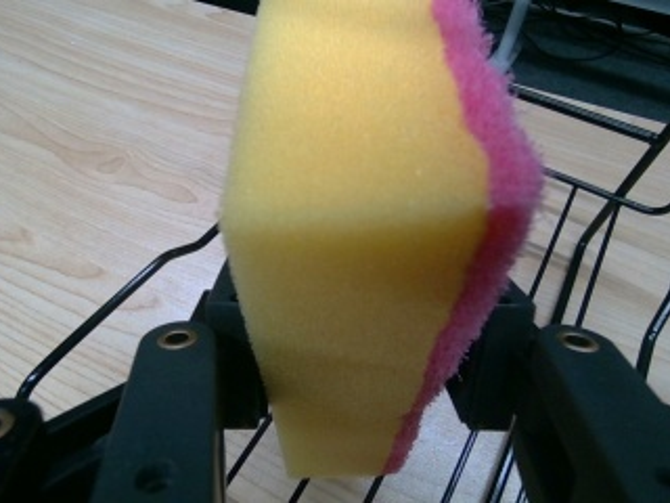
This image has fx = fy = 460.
What is the depth value of the spot at pixel 36,311?
A. 192 mm B. 117 mm
A. 192 mm

So how far is the spot at pixel 518,269 from the spot at pixel 664,59?
A. 486 mm B. 1129 mm C. 741 mm D. 1721 mm
D. 1721 mm

What's the z-distance of the spot at pixel 172,307 from the camera?
A. 114 mm B. 196 mm
B. 196 mm

